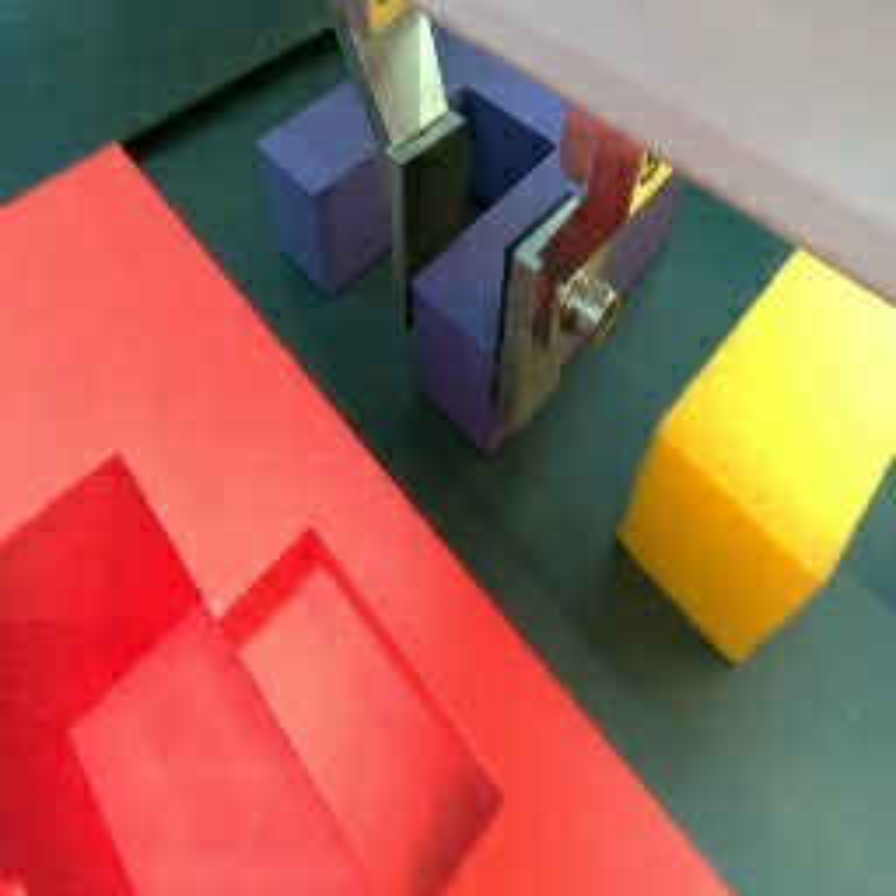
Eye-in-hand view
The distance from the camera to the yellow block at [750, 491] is 4 inches.
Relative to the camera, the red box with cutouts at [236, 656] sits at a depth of 5 inches.
